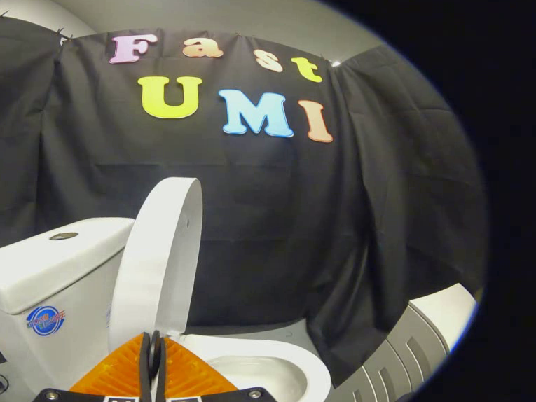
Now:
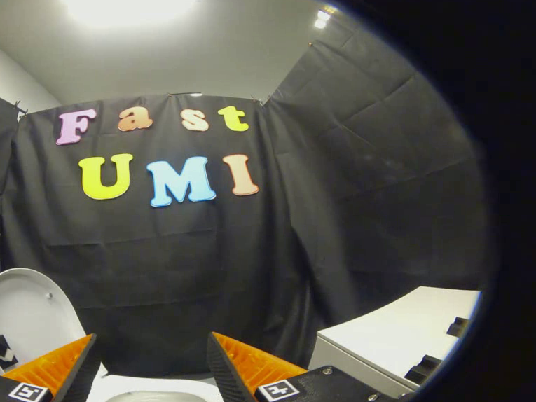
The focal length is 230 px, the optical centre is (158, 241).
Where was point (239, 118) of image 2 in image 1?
[313, 70]
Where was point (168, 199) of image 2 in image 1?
[242, 128]
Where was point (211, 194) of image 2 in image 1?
[289, 132]
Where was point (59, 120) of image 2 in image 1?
[112, 42]
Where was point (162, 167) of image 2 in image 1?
[236, 95]
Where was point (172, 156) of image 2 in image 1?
[245, 88]
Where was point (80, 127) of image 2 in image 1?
[139, 49]
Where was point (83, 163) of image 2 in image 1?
[143, 81]
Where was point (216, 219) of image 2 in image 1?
[292, 158]
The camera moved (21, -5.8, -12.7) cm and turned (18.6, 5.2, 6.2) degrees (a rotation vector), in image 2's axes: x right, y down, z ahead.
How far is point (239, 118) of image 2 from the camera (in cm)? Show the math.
Match in image 1: (313, 70)
Lens distortion: too large to triangulate
Depth ≈ 137.8 cm
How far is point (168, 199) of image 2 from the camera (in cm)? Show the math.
Match in image 1: (242, 128)
Lens distortion: too large to triangulate
Depth ≈ 127.5 cm
